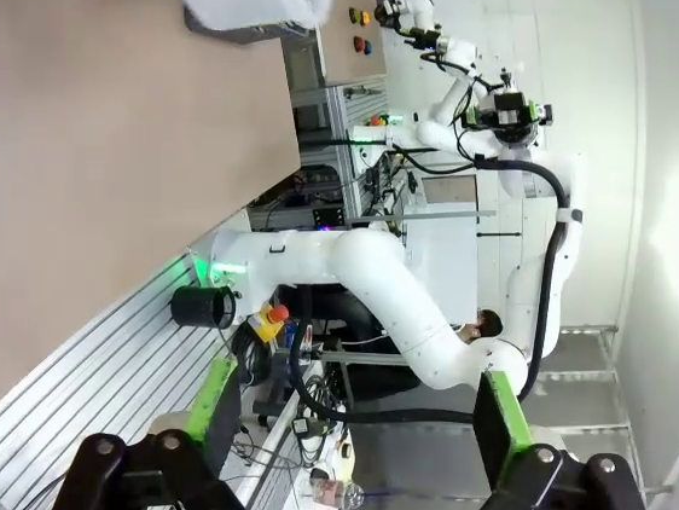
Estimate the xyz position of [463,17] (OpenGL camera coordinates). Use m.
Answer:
(0.905, 1.742, -2.800)

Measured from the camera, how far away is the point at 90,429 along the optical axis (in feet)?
1.925

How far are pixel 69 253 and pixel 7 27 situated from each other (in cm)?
27.3

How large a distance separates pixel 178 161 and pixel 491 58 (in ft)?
9.545

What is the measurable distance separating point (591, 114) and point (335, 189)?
2.118 m

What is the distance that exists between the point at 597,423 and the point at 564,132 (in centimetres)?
214.2

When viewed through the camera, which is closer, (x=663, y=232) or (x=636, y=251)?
(x=663, y=232)

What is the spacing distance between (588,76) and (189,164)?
3.109 metres

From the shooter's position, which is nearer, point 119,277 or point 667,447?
point 119,277

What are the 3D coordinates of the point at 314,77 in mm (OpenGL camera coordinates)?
(-96, 693, -1620)

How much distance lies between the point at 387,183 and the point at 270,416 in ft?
4.992

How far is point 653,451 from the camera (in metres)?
2.257

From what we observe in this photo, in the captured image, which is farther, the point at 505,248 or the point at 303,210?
the point at 505,248

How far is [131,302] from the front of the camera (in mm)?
703

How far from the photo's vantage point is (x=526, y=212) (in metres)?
3.017

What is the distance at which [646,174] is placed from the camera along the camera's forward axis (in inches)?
105.65

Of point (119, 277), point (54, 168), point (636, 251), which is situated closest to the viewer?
point (54, 168)

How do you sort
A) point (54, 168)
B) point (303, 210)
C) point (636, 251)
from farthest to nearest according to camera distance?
point (636, 251), point (303, 210), point (54, 168)

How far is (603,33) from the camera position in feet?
8.214

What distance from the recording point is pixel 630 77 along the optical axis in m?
2.548

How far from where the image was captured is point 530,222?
3.036m

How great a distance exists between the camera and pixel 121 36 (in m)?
0.495

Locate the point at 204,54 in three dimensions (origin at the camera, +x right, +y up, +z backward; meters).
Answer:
(-0.230, 0.345, -0.676)
